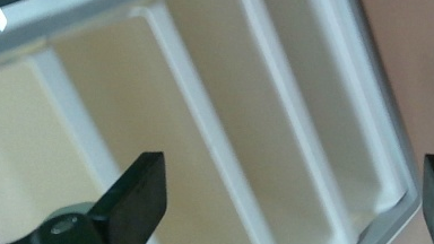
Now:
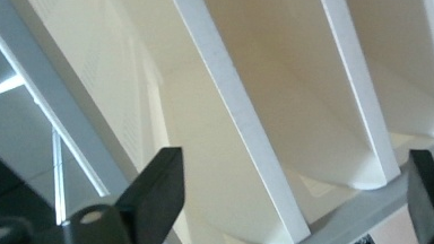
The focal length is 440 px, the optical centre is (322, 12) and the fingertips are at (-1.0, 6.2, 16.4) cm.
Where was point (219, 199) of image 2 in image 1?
out of view
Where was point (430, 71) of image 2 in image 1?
[315, 205]
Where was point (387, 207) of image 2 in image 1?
out of view
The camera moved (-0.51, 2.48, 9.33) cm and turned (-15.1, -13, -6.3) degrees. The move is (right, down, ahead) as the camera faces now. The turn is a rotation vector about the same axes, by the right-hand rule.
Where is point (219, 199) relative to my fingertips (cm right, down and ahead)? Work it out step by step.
In image 1: out of view, so can't triangulate
Estimated depth ≈ 29.5 cm
Right of the camera = (x − centre x) × depth / focal length = (219 − 322) × 29.5 / 440 = -6.9 cm
Down from the camera = (y − centre y) × depth / focal length = (199 − 12) × 29.5 / 440 = 12.5 cm
Offset = (right, down, depth) − fingertips = (-6.9, 12.5, 29.5) − (-1.0, 6.2, 16.4) = (-5.9, 6.3, 13.1) cm
If I closed now, would that point be between the fingertips? no
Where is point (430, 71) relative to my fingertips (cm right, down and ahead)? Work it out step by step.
In image 1: (315, 205)
Lens distortion: small
Without the rotation = (315, 205) rotated by (15.1, 13, 6.3) degrees = (399, 84)
Disparity in x = 399 − 430 = -31 px
Pixels from centre = 399 − 322 = 77 px
Depth = (focal length × move right − pixels from centre × move ahead) / disparity = (440 × (-0.51) − 77 × 9.33) / (-31) = (-224.4 − 718.41) / (-31) = -942.81 / (-31) = 30.4 cm
Right of the camera = (x − centre x) × depth / focal length = (430 − 322) × 30.4 / 440 = 7.5 cm
Down from the camera = (y − centre y) × depth / focal length = (71 − 12) × 30.4 / 440 = 4.1 cm
Offset = (right, down, depth) − fingertips = (7.5, 4.1, 30.4) − (-1.0, 6.2, 16.4) = (8.5, -2.1, 14.0) cm
If I closed now, would that point be between the fingertips? no
